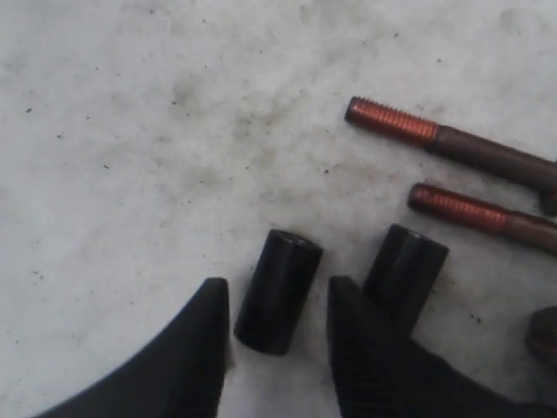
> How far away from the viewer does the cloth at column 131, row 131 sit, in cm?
14.2cm
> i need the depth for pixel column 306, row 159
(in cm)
13.8cm
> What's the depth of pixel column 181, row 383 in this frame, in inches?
2.7in
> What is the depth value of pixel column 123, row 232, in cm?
14.1cm
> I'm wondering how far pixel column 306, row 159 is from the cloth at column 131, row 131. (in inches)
2.3in
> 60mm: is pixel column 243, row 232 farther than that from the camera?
Yes
